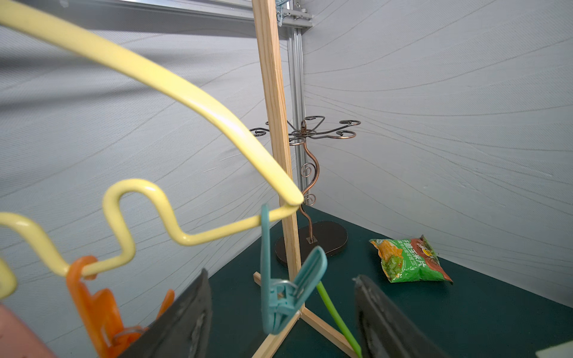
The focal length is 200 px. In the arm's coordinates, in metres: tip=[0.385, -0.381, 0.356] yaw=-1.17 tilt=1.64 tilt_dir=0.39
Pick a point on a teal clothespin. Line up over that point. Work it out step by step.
Teal clothespin: pixel (270, 303)
Where the gripper would land: (287, 308)
Offset right in the picture: about -0.008 m
Offset up in the picture: about 0.001 m
Picture right, in the arm's axes = (cos(yaw), sin(yaw)) = (cos(-1.17), sin(-1.17)) = (0.390, -0.921)
Picture up, in the arm's axes = (-sin(yaw), cos(yaw)) = (0.921, 0.390)
Move = offset right * picture right + offset up * picture up = -0.008 * (0.390, -0.921) + 0.001 * (0.921, 0.390) = (-0.002, 0.008) m
New position = tip + move = (0.385, -0.381) + (-0.002, 0.008) = (0.383, -0.373) m
Length of the move = sqrt((-0.002)^2 + 0.008^2) = 0.008 m
Lined up already (within 0.02 m)? 0.008 < 0.02, so yes
